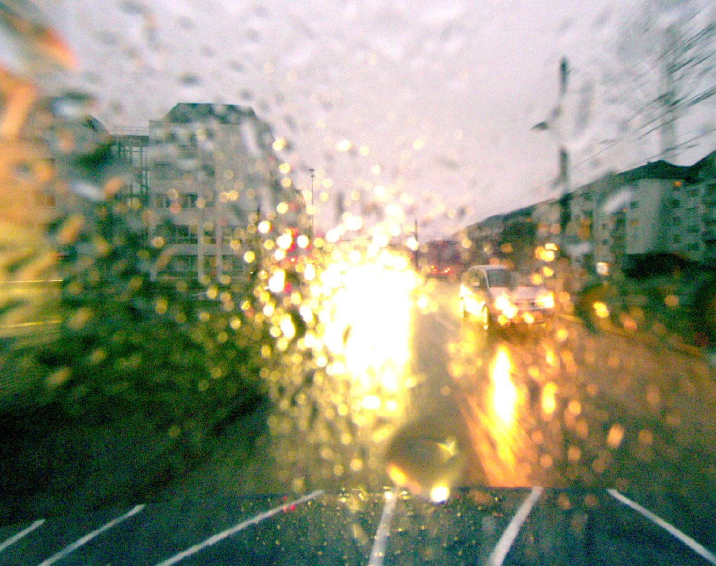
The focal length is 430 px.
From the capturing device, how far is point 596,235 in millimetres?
70844

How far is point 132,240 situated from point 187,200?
42402mm

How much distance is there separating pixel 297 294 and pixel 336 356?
1567 inches

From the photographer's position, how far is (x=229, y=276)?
51.9 m

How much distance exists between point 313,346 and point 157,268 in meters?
47.2

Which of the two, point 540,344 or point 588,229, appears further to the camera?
point 588,229

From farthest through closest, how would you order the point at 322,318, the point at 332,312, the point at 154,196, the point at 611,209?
the point at 611,209, the point at 154,196, the point at 332,312, the point at 322,318

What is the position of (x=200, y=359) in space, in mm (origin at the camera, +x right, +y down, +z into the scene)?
(-2567, 1251, 7261)

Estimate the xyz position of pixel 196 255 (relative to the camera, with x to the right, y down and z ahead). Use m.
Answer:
(-18.86, -3.18, 51.98)

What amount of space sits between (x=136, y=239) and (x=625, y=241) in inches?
2837

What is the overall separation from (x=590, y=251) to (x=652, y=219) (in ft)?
44.2

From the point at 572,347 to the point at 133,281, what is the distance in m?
13.0

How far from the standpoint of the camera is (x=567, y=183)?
44.7ft

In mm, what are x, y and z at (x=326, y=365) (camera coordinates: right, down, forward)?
(-552, 1478, 7703)

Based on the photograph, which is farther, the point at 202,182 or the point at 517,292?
the point at 202,182

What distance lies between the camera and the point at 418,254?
5294cm

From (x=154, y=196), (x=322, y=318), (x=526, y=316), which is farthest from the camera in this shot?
(x=154, y=196)

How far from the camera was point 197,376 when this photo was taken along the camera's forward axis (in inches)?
247

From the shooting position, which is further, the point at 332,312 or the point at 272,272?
the point at 272,272

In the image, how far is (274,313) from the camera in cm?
1545

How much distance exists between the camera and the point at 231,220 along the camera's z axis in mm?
51364

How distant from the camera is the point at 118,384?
5756 mm

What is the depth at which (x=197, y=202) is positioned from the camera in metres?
54.0
